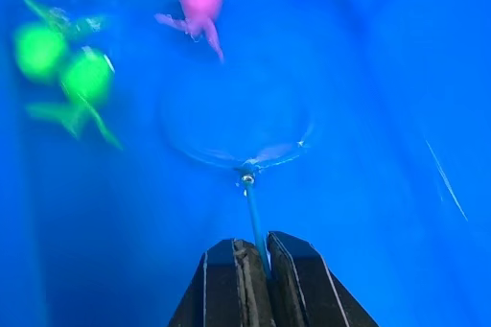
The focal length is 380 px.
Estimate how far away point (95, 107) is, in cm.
15.6
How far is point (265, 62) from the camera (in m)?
0.183
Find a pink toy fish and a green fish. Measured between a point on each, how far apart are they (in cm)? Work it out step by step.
Pink toy fish: at (201, 8), depth ≈ 17.2 cm
Green fish: at (86, 78), depth ≈ 14.8 cm
Gap in the image plane ≈ 6.0 cm
Depth gap = 17.2 − 14.8 = 2.4 cm
Total distance = √(gap in the image plane² + depth gap²) = √(6.0² + 2.4²) = 6.5 cm
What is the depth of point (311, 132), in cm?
17.7
